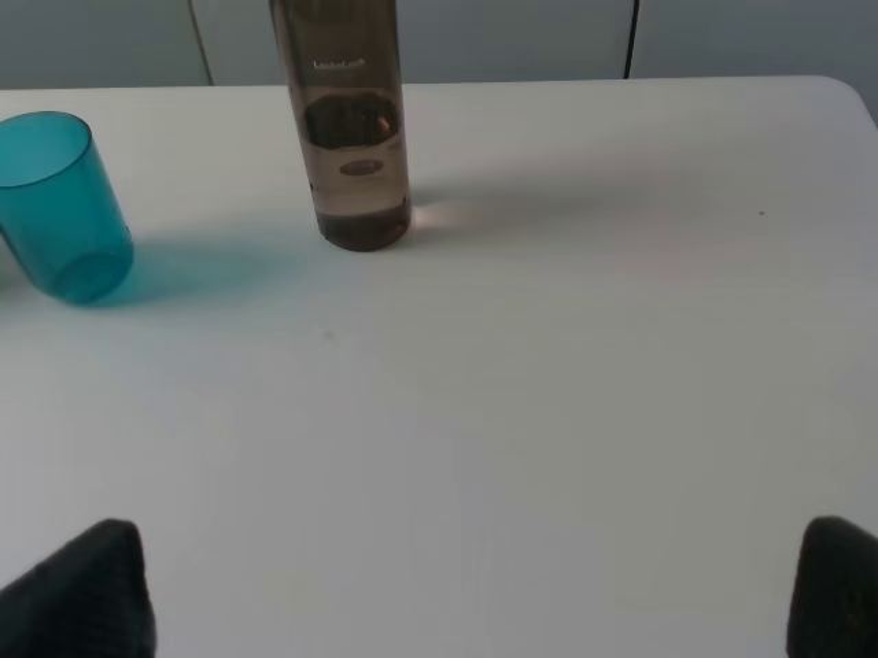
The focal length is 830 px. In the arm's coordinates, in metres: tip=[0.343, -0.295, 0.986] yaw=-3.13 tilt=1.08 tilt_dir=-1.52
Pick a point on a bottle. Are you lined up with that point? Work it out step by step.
Bottle: at (342, 132)
Spot straight below the gripper: below the picture
Offset right in the picture: about -0.059 m
Offset up in the picture: about 0.327 m
Picture right, in the arm's axes = (cos(yaw), sin(yaw)) = (cos(-3.13), sin(-3.13)) = (-1.000, -0.012)
Picture up, in the arm's axes = (-sin(yaw), cos(yaw)) = (0.012, -1.000)
Move = offset right * picture right + offset up * picture up = -0.059 * (-1.000, -0.012) + 0.327 * (0.012, -1.000) = (0.063, -0.326) m
Goal = tip + move = (0.343, -0.295) + (0.063, -0.326) = (0.406, -0.621) m
Distance to move = sqrt(0.063^2 + (-0.326)^2) = 0.332 m
Lined up (within 0.02 m)? 0.332 >= 0.02, so no
